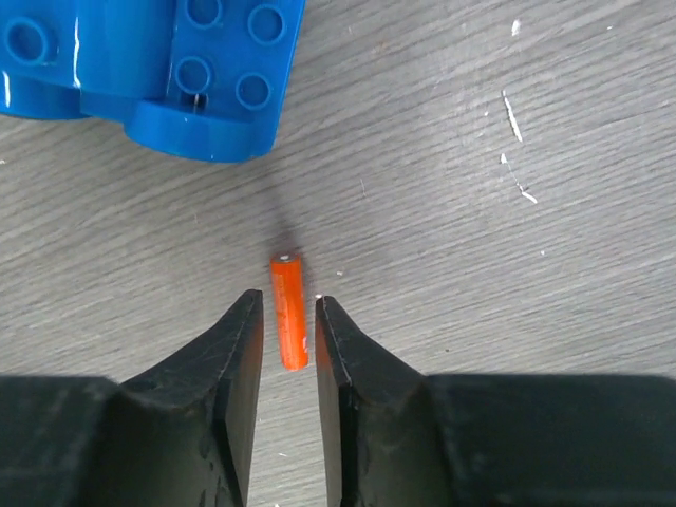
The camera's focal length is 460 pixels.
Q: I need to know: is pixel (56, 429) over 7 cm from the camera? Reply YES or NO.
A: NO.
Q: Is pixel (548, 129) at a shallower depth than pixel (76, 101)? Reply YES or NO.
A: NO.
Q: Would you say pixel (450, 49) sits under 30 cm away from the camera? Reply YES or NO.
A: YES.
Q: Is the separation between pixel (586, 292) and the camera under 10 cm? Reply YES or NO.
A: NO.
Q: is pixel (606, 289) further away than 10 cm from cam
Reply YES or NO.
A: YES.
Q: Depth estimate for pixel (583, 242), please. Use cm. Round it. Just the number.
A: 16
